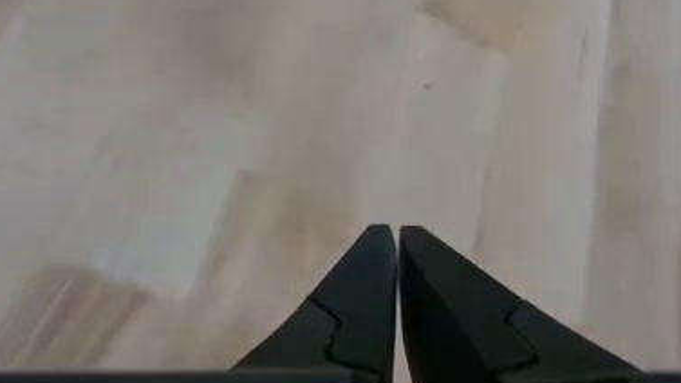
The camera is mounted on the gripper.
Prompt: Compute the depth of the spot at (94, 233) in camera coordinates. A rough figure will do.
Response: About 7 inches from the camera.

Prompt: Depth reading at the spot at (37, 6)? A rough figure will do.
Response: The camera is 8 inches from the spot at (37, 6).

Prompt: How far into the scene is the spot at (212, 214), counting from the camera? A rough figure will do.
Response: Close to 7 inches.

Prompt: please estimate depth for the spot at (85, 11)
A rough figure will do.
Response: I'd say 8 inches.

Prompt: Give the depth of the spot at (349, 44) relative to the camera. A rough figure will do.
Response: Roughly 9 inches from the viewpoint.

Prompt: Work out how far the spot at (494, 123) is from the camera's viewpoint. A rough figure will do.
Response: Around 9 inches.

Prompt: Let me know the depth of the spot at (560, 120). A rough figure will do.
Response: Depth: 10 inches.

